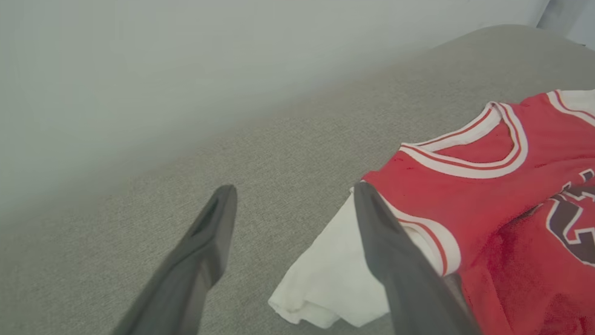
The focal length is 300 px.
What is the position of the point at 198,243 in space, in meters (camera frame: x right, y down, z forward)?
(-0.026, 0.020, 0.079)

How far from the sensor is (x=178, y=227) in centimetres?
27.8

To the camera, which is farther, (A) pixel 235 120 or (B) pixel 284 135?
(A) pixel 235 120

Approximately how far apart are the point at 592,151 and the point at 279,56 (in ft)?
1.427

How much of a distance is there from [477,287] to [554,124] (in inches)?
9.15

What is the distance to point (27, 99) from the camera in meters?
0.360

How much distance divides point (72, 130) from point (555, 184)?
0.555 m

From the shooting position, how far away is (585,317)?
172 millimetres

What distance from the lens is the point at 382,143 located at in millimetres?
325

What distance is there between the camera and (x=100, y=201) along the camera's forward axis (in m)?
0.321

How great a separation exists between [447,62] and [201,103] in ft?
1.282

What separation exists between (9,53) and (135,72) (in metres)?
0.129

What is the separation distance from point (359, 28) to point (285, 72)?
16.9 cm

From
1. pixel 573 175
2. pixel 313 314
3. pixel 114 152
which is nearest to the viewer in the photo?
pixel 313 314

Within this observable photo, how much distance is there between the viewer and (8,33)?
0.314 m

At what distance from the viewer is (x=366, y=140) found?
13.11 inches

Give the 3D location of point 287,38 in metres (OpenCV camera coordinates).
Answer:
(-0.016, -0.214, 0.496)

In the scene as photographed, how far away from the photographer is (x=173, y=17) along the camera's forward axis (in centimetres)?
39.0

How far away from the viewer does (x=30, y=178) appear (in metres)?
0.417

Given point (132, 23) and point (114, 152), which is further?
point (114, 152)

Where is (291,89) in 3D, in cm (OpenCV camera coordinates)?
(-1.1, -14.8, 56.5)

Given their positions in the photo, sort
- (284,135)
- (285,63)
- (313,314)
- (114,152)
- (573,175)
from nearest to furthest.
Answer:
(313,314) < (573,175) < (284,135) < (114,152) < (285,63)

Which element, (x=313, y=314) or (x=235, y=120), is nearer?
(x=313, y=314)
